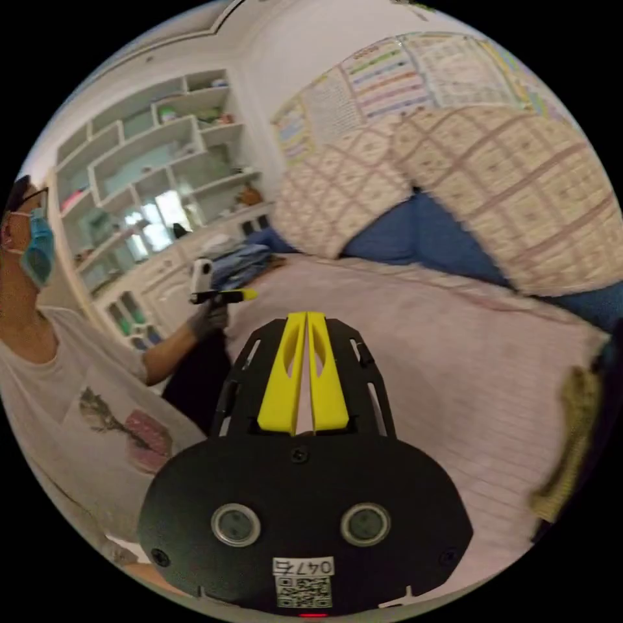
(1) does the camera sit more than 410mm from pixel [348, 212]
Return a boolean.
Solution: True
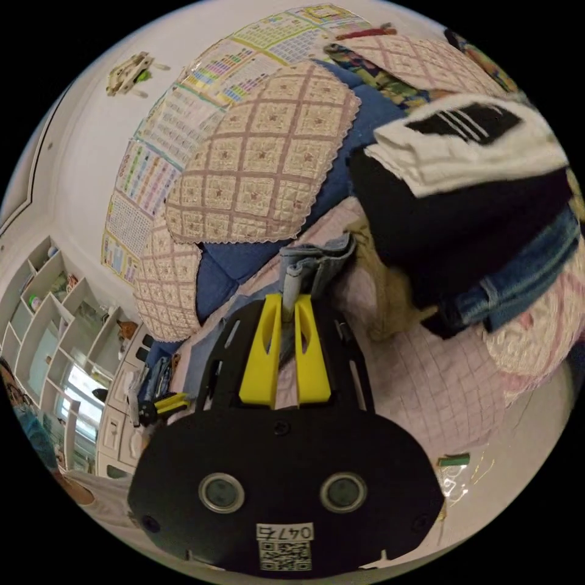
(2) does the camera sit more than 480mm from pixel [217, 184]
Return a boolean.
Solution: True
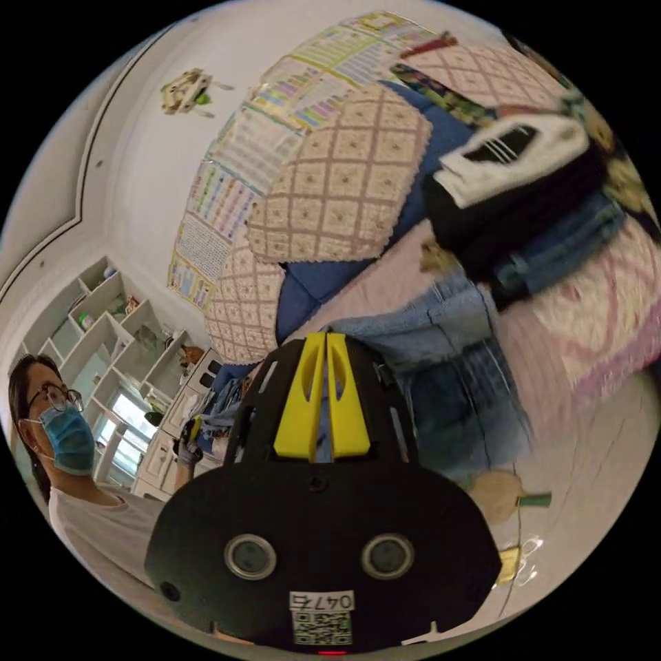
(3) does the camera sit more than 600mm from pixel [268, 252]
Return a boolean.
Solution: True
